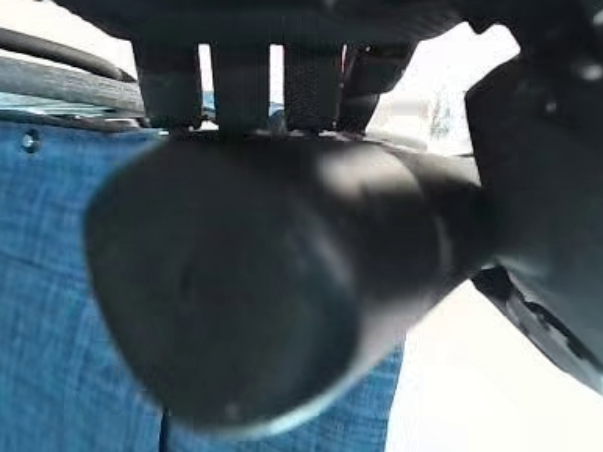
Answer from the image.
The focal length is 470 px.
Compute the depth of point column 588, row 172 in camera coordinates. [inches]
2.2 in
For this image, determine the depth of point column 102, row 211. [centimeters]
6.1 cm
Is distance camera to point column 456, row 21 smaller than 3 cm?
No
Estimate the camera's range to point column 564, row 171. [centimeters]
5.8 cm
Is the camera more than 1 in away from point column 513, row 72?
Yes
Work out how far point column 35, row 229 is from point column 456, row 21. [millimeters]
220 mm
